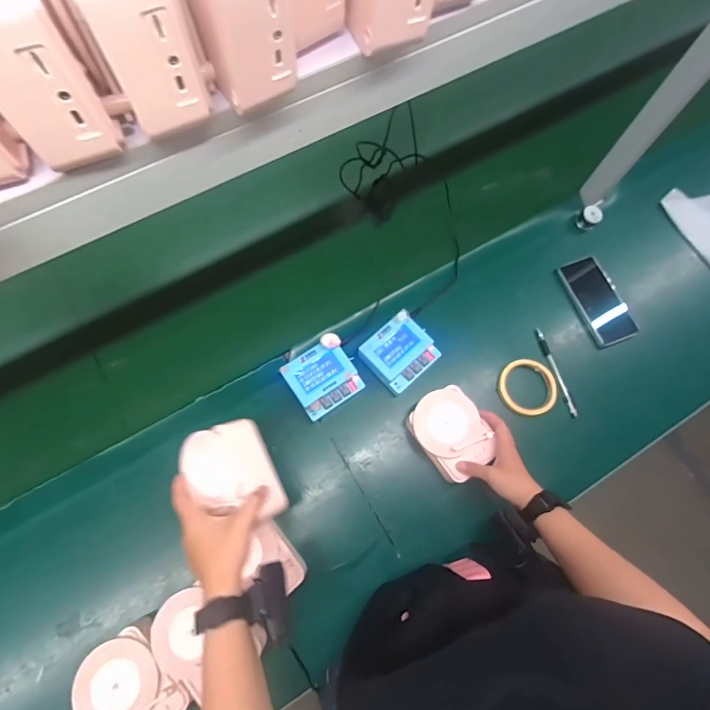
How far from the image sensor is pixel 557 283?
2.385 ft

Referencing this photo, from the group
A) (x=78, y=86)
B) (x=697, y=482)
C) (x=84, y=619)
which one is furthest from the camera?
(x=697, y=482)

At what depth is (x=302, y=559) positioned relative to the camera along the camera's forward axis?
0.597 meters

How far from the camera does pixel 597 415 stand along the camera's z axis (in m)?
0.670

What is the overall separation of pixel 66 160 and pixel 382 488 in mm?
550

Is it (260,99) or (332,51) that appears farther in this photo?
(332,51)

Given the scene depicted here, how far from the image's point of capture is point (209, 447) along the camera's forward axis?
48.5 centimetres

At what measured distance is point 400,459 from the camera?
2.081 feet

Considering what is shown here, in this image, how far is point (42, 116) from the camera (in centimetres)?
21.1

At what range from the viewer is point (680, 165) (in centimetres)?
105.8

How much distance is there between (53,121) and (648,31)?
2.534ft

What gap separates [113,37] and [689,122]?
1.317 m

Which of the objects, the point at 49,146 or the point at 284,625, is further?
the point at 284,625

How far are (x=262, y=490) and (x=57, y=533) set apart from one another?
0.465m

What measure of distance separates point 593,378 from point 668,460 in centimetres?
95.0

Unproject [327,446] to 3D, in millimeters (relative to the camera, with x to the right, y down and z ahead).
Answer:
(-44, 147, 645)

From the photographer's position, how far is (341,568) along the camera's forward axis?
595 mm

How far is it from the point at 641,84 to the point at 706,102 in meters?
0.564

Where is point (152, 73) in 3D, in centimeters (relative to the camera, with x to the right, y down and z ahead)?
(-10.9, -15.2, 21.6)

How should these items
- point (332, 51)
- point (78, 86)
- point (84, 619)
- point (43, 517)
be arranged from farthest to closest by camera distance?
point (43, 517) > point (84, 619) > point (332, 51) > point (78, 86)

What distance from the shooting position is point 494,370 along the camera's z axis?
0.702 metres

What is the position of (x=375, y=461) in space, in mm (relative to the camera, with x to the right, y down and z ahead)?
(32, 169, 637)

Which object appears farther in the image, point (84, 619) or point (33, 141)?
point (84, 619)
